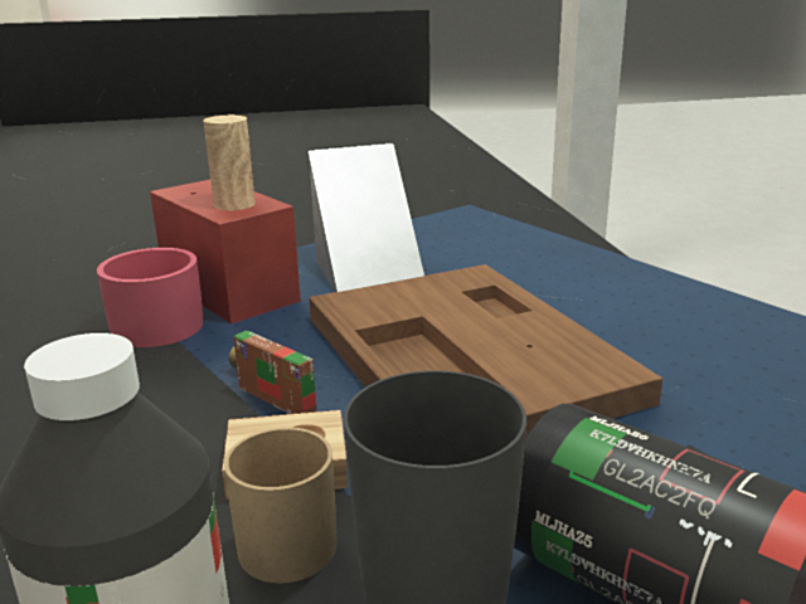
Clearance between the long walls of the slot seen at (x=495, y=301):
1.2 inches
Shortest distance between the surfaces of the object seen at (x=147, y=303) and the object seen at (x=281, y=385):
3.5 inches
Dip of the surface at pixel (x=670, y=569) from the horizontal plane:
70 degrees
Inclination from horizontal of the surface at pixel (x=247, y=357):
90 degrees
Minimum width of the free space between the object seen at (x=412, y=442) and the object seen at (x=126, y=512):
1.9 inches
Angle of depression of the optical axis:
24 degrees
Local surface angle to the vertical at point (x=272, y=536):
1 degree
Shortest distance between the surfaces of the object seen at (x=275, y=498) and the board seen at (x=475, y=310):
2.7 inches
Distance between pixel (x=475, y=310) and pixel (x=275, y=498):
10.6 inches
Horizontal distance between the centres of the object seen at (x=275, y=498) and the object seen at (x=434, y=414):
3.2 inches
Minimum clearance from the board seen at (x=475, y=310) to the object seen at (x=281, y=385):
1.5 inches
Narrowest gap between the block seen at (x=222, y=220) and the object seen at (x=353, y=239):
1.2 inches
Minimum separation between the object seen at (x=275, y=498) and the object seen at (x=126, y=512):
1.4 inches
